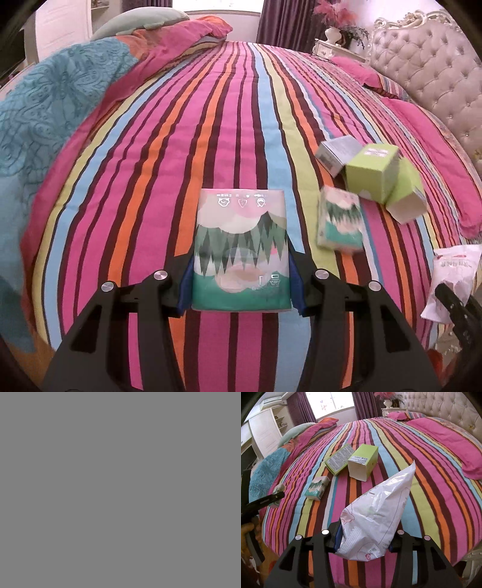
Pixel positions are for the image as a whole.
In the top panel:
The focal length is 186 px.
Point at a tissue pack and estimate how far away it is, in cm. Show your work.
Location: (240, 250)
Endpoints: (193, 250), (288, 250)
Size in the image = 288 - 193 = 95 px
Real size ≈ 4.9 cm
Depth = focal length · real size / size in the image = 186 · 4.9 / 95 = 9.6 cm
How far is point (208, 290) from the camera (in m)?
0.082
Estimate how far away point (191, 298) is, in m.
0.080
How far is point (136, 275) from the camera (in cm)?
14.4
